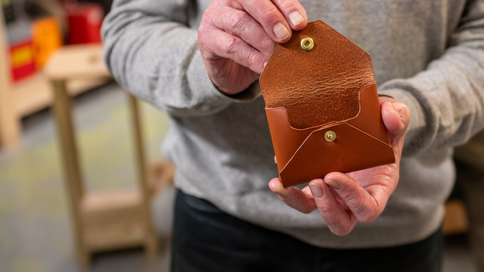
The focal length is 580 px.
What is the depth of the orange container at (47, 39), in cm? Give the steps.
Edges: (36, 20), (42, 67)
True size ~ 27.0 cm
Apparent size = sqrt((42 - 36)**2 + (67 - 20)**2) = 47 px
Depth = focal length * true size / apparent size = 580 * 27.0 / 47 = 333.2 cm
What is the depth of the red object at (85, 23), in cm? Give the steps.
Edges: (85, 2), (85, 43)
True size ~ 24.4 cm
Apparent size = 43 - 2 = 41 px
Depth = focal length * true size / apparent size = 580 * 24.4 / 41 = 345.2 cm
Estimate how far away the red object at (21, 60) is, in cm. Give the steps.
Edges: (20, 42), (24, 78)
True size ~ 19.4 cm
Apparent size = sqrt((24 - 20)**2 + (78 - 42)**2) = 36 px
Depth = focal length * true size / apparent size = 580 * 19.4 / 36 = 312.6 cm
